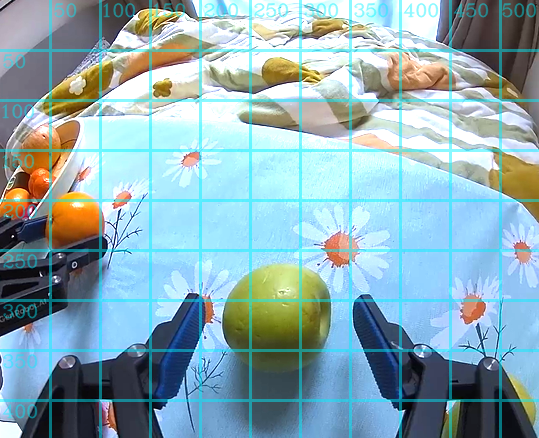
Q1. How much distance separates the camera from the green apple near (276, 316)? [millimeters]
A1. 94

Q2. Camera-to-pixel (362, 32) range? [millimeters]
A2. 674

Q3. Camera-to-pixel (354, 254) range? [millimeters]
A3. 153

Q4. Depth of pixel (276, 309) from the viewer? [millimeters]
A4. 95

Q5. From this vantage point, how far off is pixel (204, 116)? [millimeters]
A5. 507

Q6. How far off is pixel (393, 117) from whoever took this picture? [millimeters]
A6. 487

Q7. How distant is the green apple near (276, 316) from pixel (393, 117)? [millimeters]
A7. 540

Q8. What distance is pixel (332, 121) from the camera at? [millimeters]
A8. 451

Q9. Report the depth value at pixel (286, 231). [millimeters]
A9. 168

